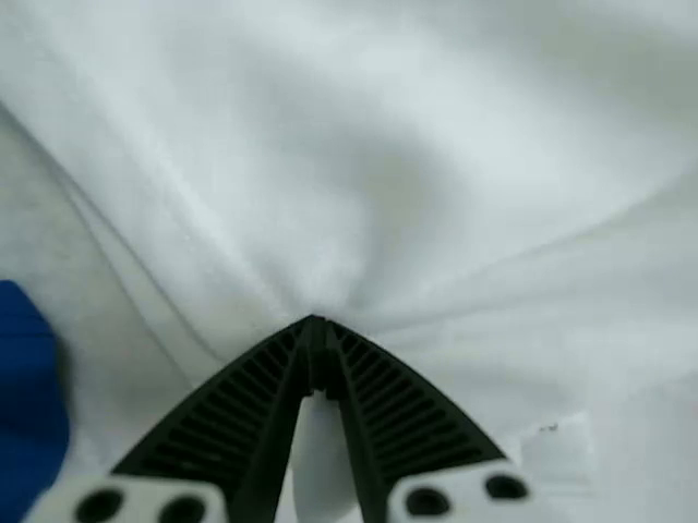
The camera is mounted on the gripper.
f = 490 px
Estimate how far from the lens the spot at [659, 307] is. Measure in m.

0.114 m

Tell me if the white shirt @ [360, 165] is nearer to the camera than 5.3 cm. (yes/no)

no

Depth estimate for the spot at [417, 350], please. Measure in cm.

13.7 cm

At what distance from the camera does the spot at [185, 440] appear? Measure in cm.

9.4 cm

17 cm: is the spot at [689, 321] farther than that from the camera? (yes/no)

no

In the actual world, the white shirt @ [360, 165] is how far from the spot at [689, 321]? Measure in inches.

3.4 in

